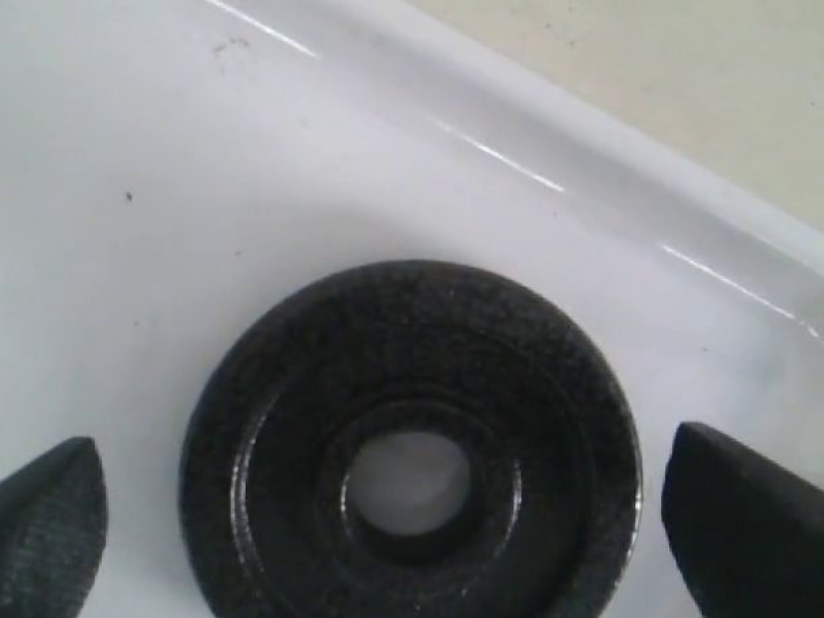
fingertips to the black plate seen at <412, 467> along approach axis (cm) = 2.3
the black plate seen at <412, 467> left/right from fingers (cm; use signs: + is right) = 0.4
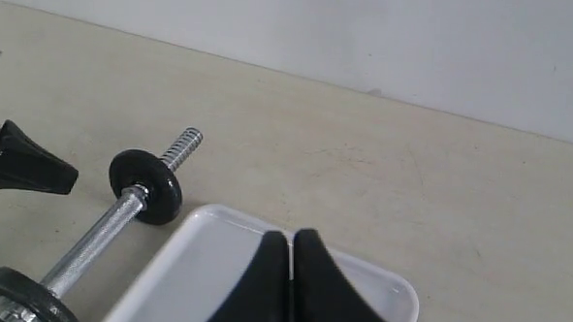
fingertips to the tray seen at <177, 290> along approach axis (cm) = 30.2
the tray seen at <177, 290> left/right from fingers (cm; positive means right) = -11.5
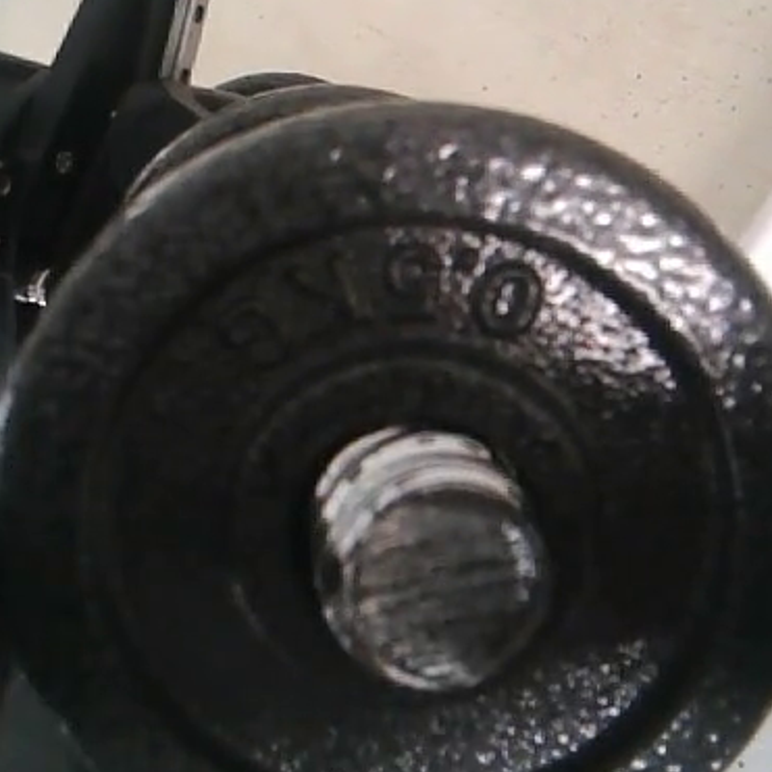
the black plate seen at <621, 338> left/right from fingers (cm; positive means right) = 1.9
